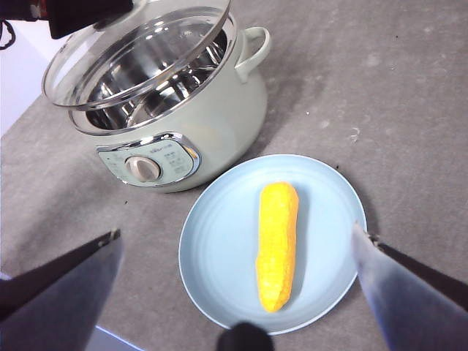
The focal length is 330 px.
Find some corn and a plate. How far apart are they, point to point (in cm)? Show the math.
Corn: pixel (278, 197), depth ≈ 33.9 cm
Plate: pixel (218, 246), depth ≈ 37.4 cm
Offset across the image ≈ 8.7 cm
Depth offset = 37.4 − 33.9 = 3.5 cm
Distance = √(offset across the image² + depth offset²) = √(8.7² + 3.5²) = 9.4 cm
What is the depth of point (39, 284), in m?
0.084
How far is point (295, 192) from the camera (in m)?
0.353
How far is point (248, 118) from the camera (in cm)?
40.2
